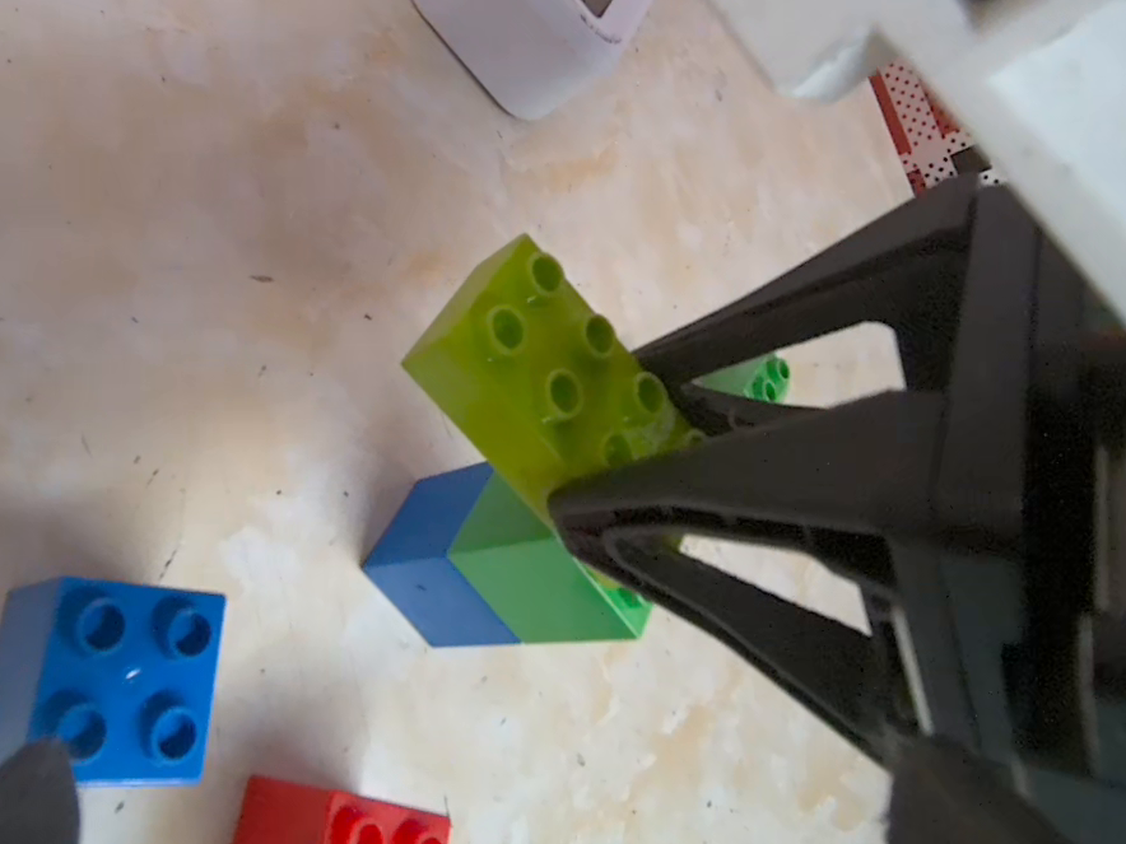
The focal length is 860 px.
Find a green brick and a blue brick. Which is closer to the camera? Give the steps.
Green brick: at (558, 605), depth ≈ 19.4 cm
Blue brick: at (413, 573), depth ≈ 22.2 cm
Compare the depths: 19.4 < 22.2
Answer: green brick
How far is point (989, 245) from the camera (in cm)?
12.9
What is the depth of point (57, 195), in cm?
20.9
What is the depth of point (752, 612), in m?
0.152
